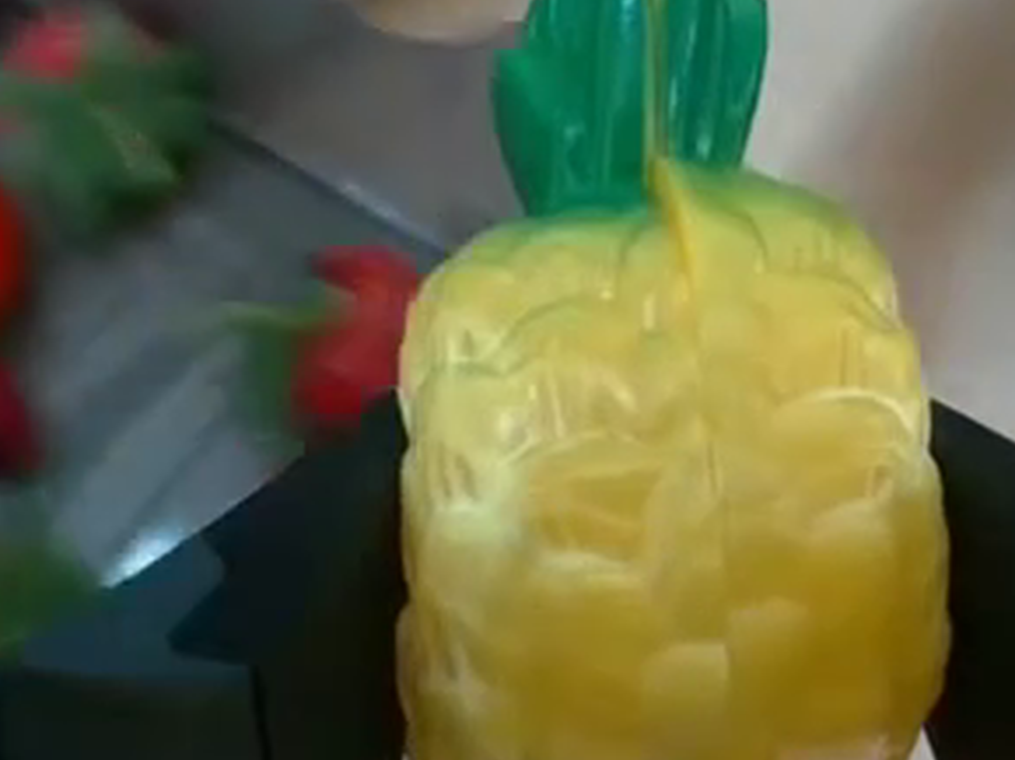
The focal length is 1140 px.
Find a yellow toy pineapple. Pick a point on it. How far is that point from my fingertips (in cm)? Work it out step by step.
Where the fingertips would meet: at (645, 440), depth ~ 11.0 cm
Yellow toy pineapple: at (673, 635), depth ~ 7.5 cm
Forward = object depth - fingertip depth = 7.5 - 11.0 = -3.5 cm
Right of the fingertips ~ -0.1 cm
Down from the fingertips ~ 0.7 cm
Total distance = sqrt(forward**2 + right**2 + down**2) = sqrt((-3.5)**2 + (-0.1)**2 + 0.7**2) = 3.6 cm
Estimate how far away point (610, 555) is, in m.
0.07
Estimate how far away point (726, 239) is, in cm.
8.3
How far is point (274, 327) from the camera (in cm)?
21.0
